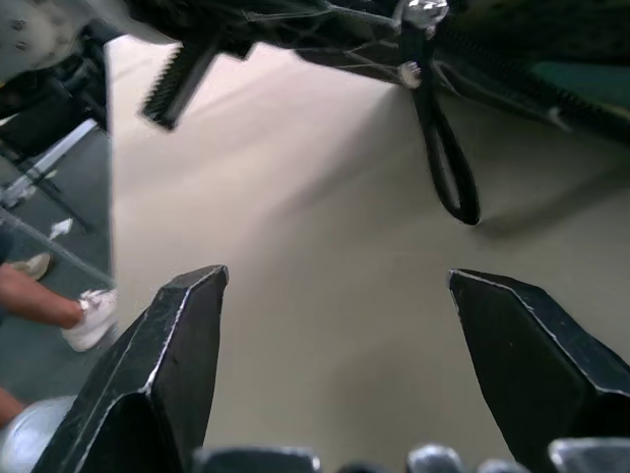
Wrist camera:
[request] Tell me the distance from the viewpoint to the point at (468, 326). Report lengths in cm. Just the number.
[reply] 9.2
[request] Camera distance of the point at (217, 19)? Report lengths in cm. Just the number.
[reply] 14.0
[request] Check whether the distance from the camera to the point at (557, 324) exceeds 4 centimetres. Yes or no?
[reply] yes
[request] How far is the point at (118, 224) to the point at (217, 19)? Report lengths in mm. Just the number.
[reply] 158
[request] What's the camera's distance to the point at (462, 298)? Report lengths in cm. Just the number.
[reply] 9.6
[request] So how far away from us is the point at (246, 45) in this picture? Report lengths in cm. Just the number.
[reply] 15.5
